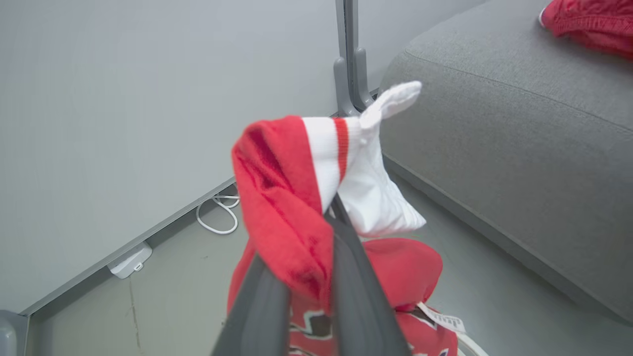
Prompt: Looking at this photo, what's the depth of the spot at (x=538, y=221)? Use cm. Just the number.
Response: 32.9

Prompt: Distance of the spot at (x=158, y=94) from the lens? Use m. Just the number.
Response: 0.444

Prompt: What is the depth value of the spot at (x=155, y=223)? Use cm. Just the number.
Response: 57.5

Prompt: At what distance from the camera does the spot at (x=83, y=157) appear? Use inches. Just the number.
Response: 16.4

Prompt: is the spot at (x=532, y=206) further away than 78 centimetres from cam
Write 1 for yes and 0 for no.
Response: 0

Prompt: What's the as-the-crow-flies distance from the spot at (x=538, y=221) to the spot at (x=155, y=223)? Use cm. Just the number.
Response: 74.7

